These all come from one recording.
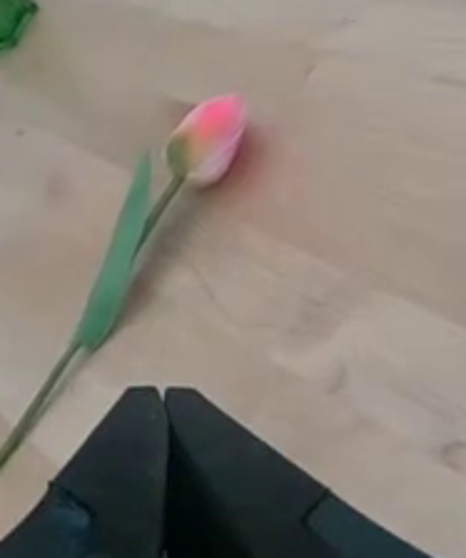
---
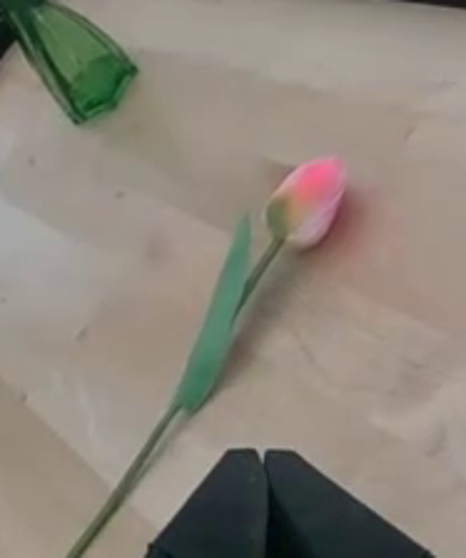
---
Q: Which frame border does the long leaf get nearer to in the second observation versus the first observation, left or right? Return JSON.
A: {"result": "right"}
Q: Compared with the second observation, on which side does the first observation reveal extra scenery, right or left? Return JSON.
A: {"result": "right"}
